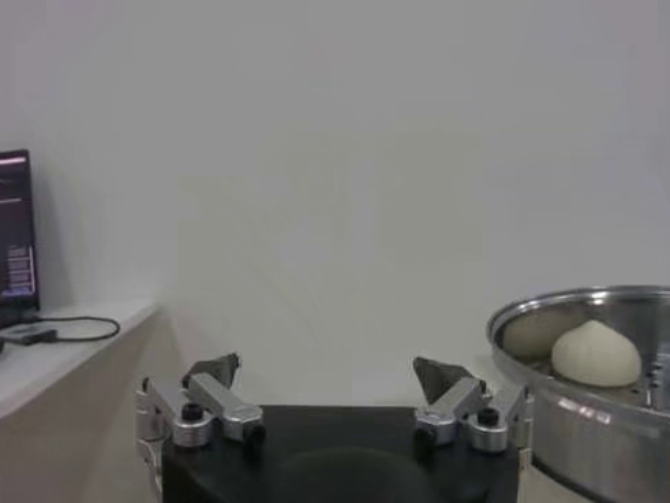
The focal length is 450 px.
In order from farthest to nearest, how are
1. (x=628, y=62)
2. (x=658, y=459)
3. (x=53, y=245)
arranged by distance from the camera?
(x=53, y=245) → (x=628, y=62) → (x=658, y=459)

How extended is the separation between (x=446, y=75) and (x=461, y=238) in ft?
0.777

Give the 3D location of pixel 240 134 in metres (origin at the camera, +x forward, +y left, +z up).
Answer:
(0.685, 0.145, 0.178)

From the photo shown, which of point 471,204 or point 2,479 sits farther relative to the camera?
point 2,479

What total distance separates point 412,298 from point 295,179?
25.6 cm

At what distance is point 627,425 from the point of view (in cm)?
27.7

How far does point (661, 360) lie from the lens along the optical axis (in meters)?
0.481

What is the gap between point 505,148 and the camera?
67.0 centimetres

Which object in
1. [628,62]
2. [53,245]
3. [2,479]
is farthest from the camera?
[2,479]

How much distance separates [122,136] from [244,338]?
375 millimetres

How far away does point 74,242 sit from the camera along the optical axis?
71.4 centimetres

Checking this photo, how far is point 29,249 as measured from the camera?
67.3 cm

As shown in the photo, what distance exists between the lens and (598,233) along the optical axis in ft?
2.224

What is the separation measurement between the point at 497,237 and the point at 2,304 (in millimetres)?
770

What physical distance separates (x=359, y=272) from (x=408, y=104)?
0.849 feet

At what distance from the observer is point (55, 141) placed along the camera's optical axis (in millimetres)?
698

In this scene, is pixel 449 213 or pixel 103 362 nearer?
pixel 449 213

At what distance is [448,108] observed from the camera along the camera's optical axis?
2.192ft

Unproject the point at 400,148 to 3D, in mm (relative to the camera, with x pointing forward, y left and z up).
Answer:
(676, -96, 152)

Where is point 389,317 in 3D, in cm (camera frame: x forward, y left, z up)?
(70.5, -8.4, -10.3)

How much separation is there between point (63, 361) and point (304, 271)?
351mm

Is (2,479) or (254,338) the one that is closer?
(254,338)

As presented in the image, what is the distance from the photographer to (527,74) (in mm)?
658
